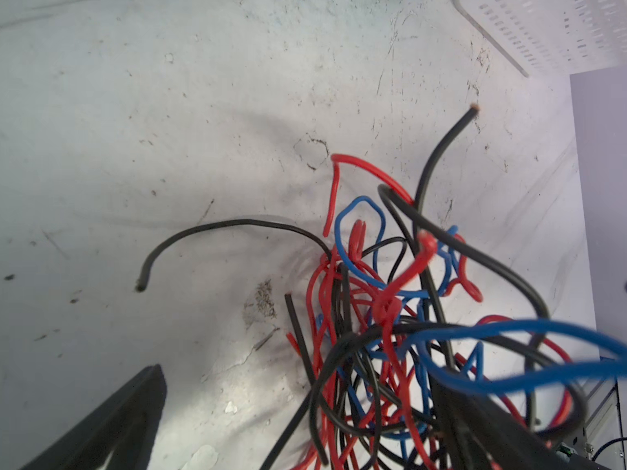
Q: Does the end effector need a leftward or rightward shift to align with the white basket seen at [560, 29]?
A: Right
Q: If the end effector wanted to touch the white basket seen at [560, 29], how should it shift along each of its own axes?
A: Right 25.3 centimeters, up 12.8 centimeters, forward 25.3 centimeters
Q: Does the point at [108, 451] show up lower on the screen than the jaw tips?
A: Yes
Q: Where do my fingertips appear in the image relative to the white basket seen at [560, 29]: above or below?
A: Below
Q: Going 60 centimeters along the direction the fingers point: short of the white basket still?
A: No
